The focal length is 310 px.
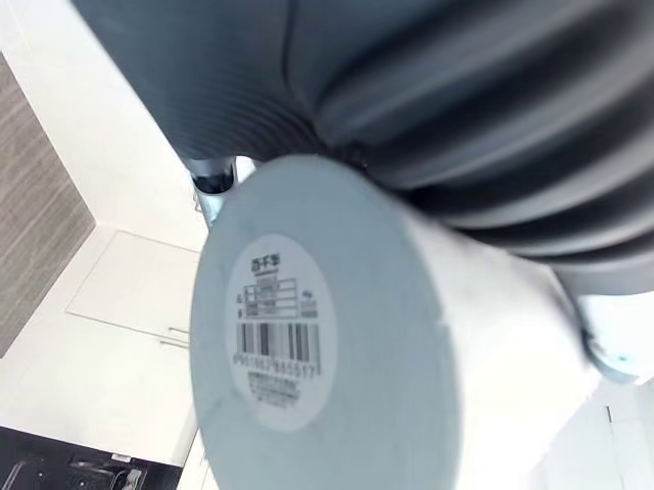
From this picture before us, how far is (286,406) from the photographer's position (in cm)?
7.3

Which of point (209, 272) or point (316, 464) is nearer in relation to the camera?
point (316, 464)

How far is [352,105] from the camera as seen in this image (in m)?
0.059

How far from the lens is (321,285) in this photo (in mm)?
68

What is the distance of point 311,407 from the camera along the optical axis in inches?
2.71

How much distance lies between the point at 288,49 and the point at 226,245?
0.053 m

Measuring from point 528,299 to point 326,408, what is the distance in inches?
1.91

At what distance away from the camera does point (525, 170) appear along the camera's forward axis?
0.054m

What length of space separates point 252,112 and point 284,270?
0.038 metres

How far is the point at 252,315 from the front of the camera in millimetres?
81

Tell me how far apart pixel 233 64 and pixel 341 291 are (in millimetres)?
50

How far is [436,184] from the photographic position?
2.41 inches

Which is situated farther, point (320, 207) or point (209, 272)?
point (209, 272)

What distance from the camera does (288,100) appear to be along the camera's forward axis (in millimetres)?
68

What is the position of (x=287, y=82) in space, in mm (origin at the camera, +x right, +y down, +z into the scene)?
(-10, -35, 64)

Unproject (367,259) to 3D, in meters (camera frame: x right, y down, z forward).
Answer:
(0.006, 0.001, 0.061)

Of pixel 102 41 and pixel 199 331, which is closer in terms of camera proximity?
pixel 102 41

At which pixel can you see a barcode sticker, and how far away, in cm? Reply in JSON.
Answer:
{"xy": [275, 332], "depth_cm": 7.6}
